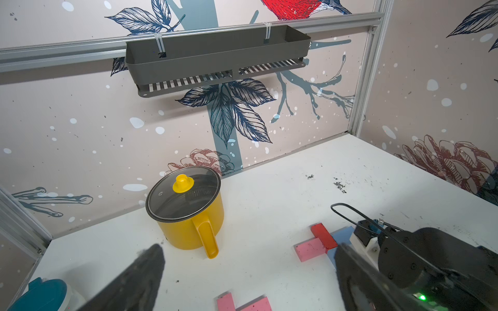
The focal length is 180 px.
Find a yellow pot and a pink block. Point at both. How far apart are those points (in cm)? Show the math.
Yellow pot: pixel (184, 204), depth ≈ 37.6 cm
Pink block: pixel (312, 248), depth ≈ 38.8 cm
Offset in the image plane ≈ 29.5 cm
Depth offset = 38.8 − 37.6 = 1.2 cm
Total distance = √(offset in the image plane² + depth offset²) = √(29.5² + 1.2²) = 29.5 cm
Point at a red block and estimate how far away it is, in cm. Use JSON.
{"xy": [319, 230], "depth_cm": 42.2}
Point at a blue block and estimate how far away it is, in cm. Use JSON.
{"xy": [341, 235], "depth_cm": 40.7}
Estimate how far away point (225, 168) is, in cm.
67.4
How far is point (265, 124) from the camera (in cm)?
66.6
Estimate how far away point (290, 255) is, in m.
0.396
